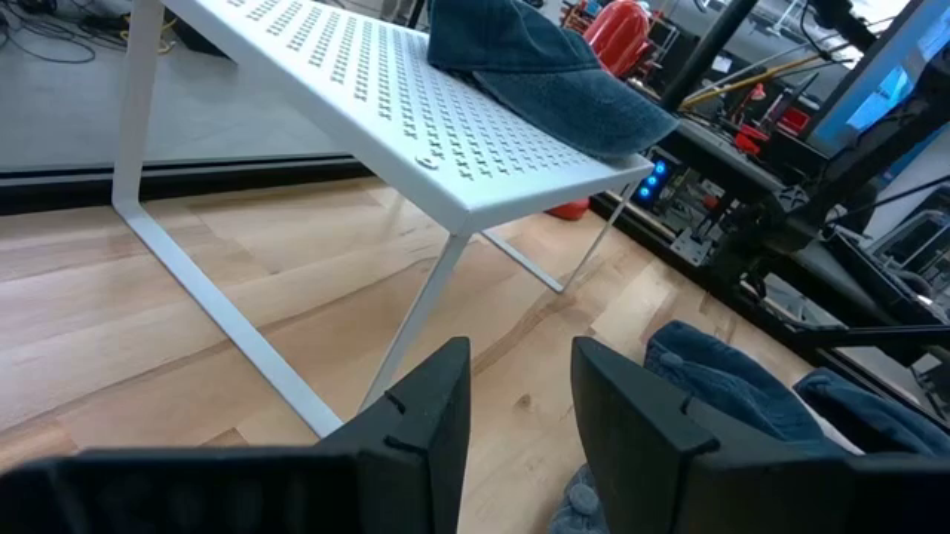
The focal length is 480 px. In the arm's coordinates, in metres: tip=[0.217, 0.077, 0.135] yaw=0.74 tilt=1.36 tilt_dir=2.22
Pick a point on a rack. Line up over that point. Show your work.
Rack: pixel (371, 89)
Where the gripper would land: below the image
Error right in the image ≈ -0.065 m
Error up in the image ≈ 0.148 m
Image right, in the arm's axes = (cos(yaw), sin(yaw)) = (cos(0.74), sin(0.74)) = (0.738, 0.674)
Image up, in the arm's axes = (-sin(yaw), cos(yaw)) = (-0.674, 0.738)
Move = error right · image right + error up · image up = -0.065 · (0.738, 0.674) + 0.148 · (-0.674, 0.738) = (-0.148, 0.065) m
Goal = tip + move = (0.217, 0.077) + (-0.148, 0.065) = (0.069, 0.142) m
Distance to move = √((-0.148)² + 0.065²) = 0.162 m
Lined up before the move (within 0.02 m)? 0.162 ≥ 0.02, so no
